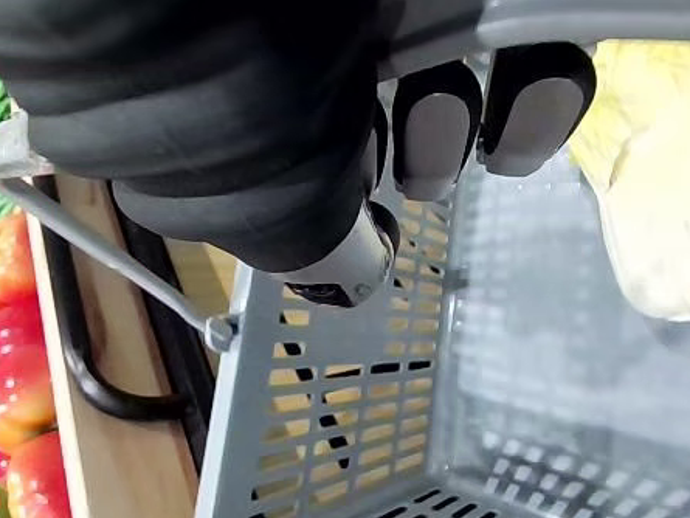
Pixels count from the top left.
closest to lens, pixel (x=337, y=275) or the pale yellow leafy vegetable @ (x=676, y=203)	Pixel (x=337, y=275)
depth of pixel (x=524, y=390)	297 millimetres
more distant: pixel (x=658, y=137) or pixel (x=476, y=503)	Pixel (x=476, y=503)
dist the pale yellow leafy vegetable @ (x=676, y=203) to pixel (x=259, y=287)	199 millimetres
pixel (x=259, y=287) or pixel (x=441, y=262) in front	Pixel (x=259, y=287)
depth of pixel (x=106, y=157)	61 millimetres
